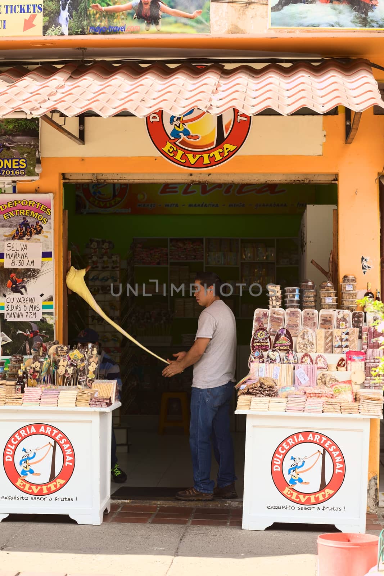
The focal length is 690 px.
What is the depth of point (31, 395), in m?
5.324
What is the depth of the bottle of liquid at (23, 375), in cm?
550.4
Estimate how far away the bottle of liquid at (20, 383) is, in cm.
547.3
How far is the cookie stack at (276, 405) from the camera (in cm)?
520.3
